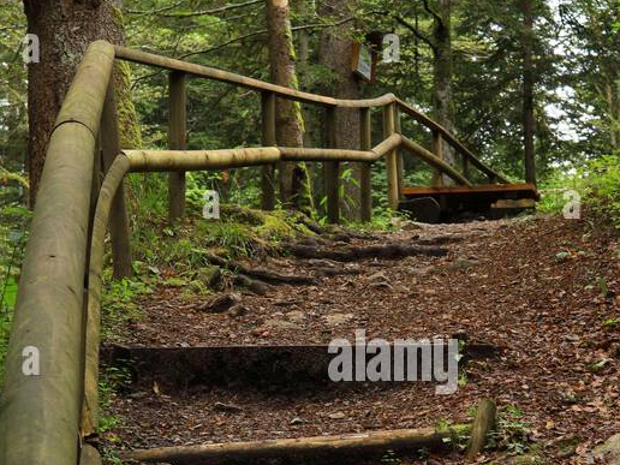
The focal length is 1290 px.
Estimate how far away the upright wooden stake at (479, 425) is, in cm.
584.4
